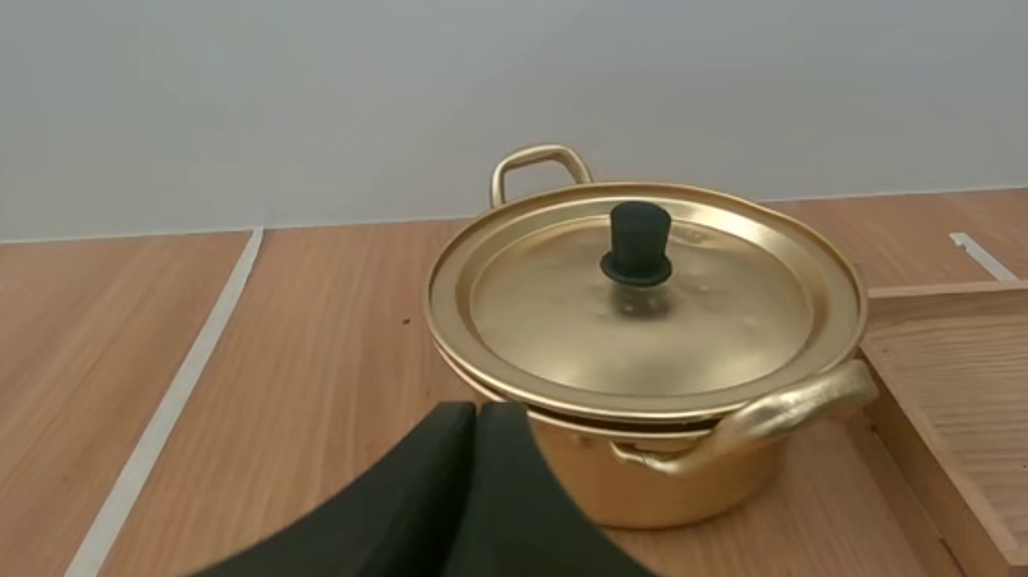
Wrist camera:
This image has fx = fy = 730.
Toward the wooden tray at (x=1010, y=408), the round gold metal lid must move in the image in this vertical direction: down.
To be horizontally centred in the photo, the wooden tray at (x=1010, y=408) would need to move left.
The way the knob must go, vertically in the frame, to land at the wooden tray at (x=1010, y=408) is down.
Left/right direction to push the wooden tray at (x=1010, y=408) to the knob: left.
